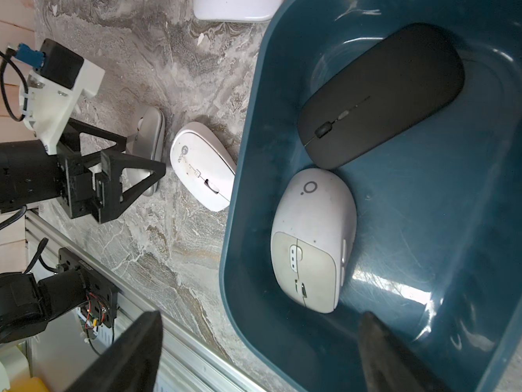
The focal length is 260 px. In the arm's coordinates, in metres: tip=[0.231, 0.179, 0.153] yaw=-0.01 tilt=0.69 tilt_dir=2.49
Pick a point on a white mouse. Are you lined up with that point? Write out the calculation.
White mouse: pixel (312, 236)
Going straight down, the gripper lands at: (348, 239)
Gap right in the picture ≈ -0.023 m
Gap up in the picture ≈ 0.002 m
Picture right, in the arm's axes = (cos(yaw), sin(yaw)) = (cos(-0.01), sin(-0.01)) = (1.000, -0.010)
Picture up, in the arm's axes = (-sin(yaw), cos(yaw)) = (0.010, 1.000)
Move = gap right × picture right + gap up × picture up = -0.023 × (1.000, -0.010) + 0.002 × (0.010, 1.000) = (-0.023, 0.002) m
Goal = tip + move = (0.231, 0.179) + (-0.023, 0.002) = (0.208, 0.181) m
Length of the move = √((-0.023)² + 0.002²) = 0.023 m
Lined up (within 0.02 m)? 0.023 ≥ 0.02, so no
